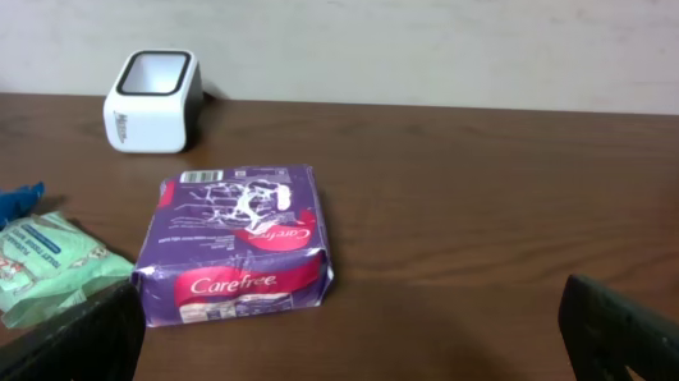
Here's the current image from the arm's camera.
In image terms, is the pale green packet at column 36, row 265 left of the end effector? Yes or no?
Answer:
yes
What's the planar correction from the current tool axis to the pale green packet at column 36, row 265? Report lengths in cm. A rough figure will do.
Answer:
Left: 21 centimetres; down: 11 centimetres.
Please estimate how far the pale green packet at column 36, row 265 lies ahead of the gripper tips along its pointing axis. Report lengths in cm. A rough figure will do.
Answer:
Approx. 16 centimetres.
